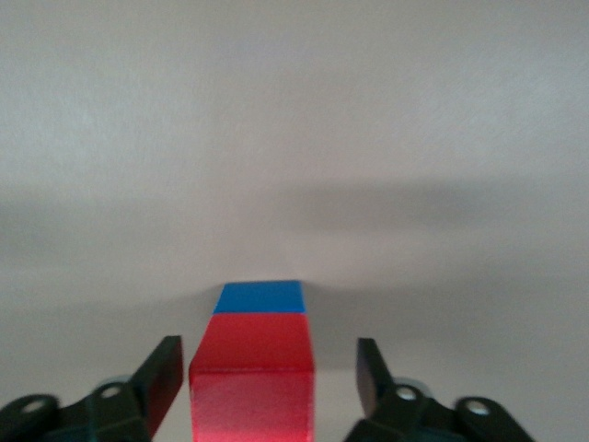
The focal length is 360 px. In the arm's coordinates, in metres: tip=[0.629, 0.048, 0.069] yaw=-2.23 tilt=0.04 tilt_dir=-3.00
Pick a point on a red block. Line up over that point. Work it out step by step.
Red block: pixel (252, 367)
Going straight down, the gripper lands at: (273, 352)
Offset right in the image: about -0.007 m
Offset up in the image: about 0.006 m, ignoring height (the point only appears below the landing spot because of the viewpoint)
Image right, in the arm's axes = (cos(yaw), sin(yaw)) = (cos(-2.23), sin(-2.23)) = (-0.612, -0.790)
Image up, in the arm's axes = (-sin(yaw), cos(yaw)) = (0.790, -0.612)
Move = offset right * image right + offset up * image up = -0.007 * (-0.612, -0.790) + 0.006 * (0.790, -0.612) = (0.009, 0.002) m
Target = tip + move = (0.629, 0.048) + (0.009, 0.002) = (0.638, 0.050) m
Distance to move = sqrt(0.009^2 + 0.002^2) = 0.009 m
Lined up already (within 0.02 m)? 0.009 < 0.02, so yes
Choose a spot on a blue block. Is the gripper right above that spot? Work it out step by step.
Blue block: pixel (262, 296)
Going straight down, the gripper lands at: (273, 352)
Offset right in the image: about -0.007 m
Offset up in the image: about 0.009 m
Image right, in the arm's axes = (cos(yaw), sin(yaw)) = (cos(-2.23), sin(-2.23)) = (-0.612, -0.790)
Image up, in the arm's axes = (-sin(yaw), cos(yaw)) = (0.790, -0.612)
Move = offset right * image right + offset up * image up = -0.007 * (-0.612, -0.790) + 0.009 * (0.790, -0.612) = (0.011, 0.000) m
Target = tip + move = (0.629, 0.048) + (0.011, 0.000) = (0.640, 0.048) m
Distance to move = sqrt(0.011^2 + 0.000^2) = 0.011 m
Lined up (within 0.02 m)? 0.011 < 0.02, so yes
